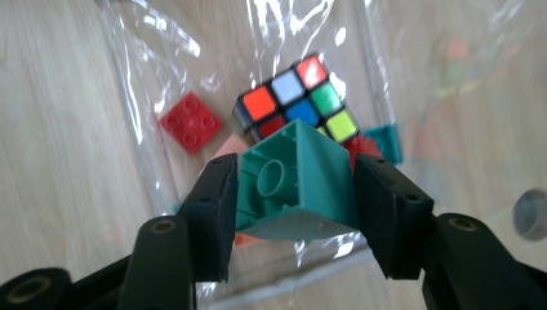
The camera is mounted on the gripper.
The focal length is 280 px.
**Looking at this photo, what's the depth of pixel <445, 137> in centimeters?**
around 24.8 centimetres

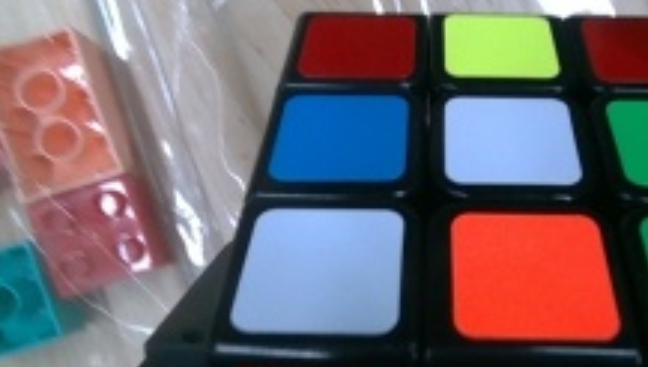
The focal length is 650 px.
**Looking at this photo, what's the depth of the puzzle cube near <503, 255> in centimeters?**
around 6.9 centimetres

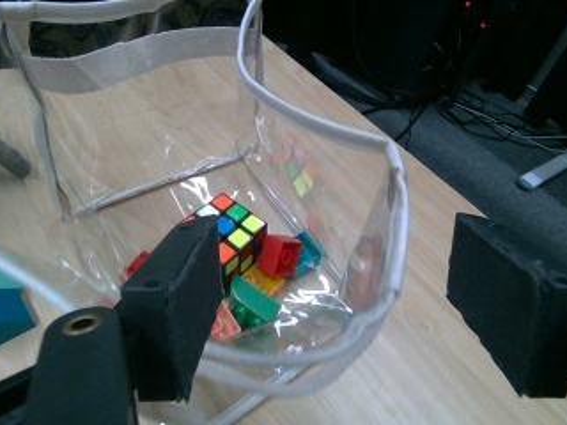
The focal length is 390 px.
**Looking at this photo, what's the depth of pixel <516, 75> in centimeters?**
around 196.2 centimetres

